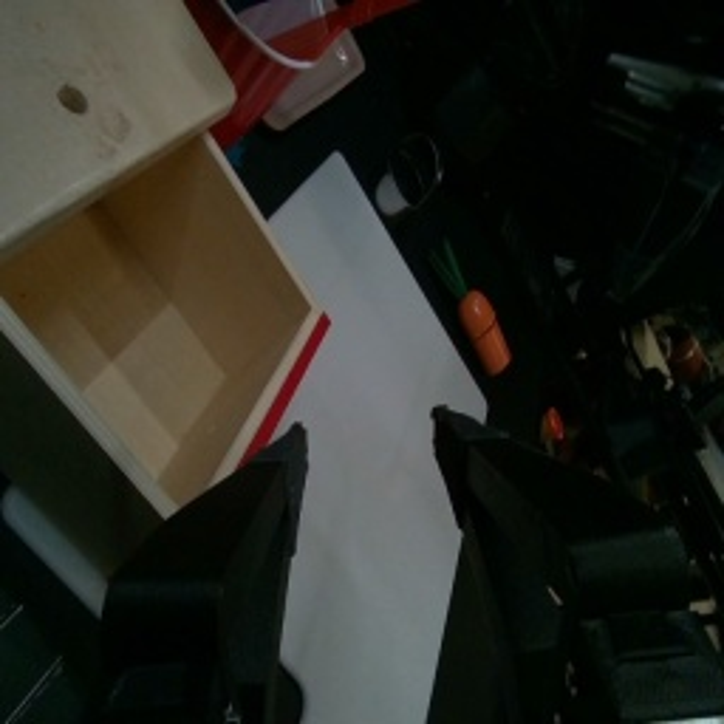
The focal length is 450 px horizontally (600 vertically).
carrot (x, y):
(485, 329)
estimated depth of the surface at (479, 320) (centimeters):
60
